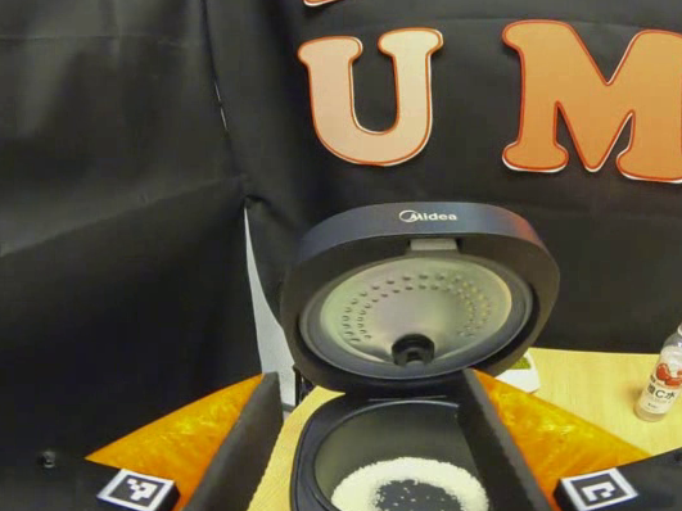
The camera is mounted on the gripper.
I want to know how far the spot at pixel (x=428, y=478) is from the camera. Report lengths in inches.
15.8 inches
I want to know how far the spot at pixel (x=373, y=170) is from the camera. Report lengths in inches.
33.6 inches
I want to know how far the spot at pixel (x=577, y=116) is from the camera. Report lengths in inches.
22.6 inches
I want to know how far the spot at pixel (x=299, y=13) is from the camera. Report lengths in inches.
30.4 inches
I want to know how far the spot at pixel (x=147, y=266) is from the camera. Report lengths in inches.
31.0 inches
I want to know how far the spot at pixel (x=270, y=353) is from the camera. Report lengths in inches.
52.1 inches
